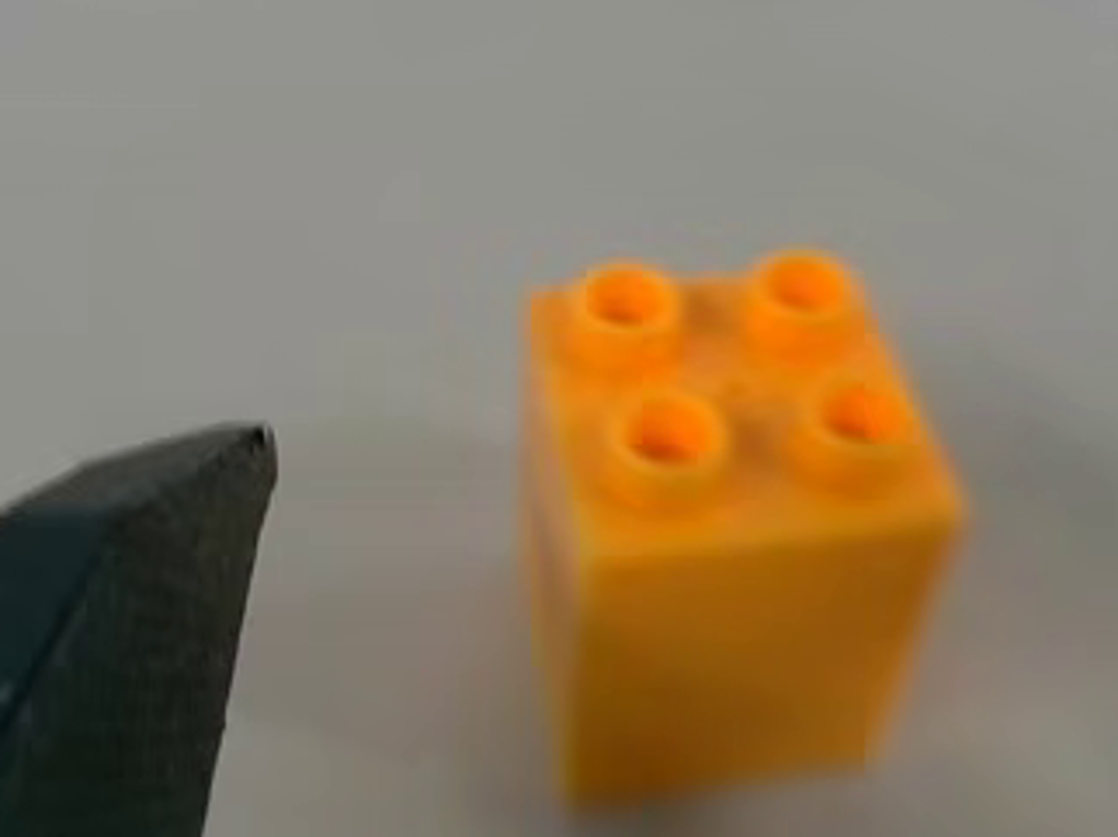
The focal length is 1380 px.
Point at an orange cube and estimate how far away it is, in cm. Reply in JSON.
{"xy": [744, 519], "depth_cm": 11.3}
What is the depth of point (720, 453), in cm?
11.5
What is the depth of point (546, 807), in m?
0.129
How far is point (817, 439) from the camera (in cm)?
11.6
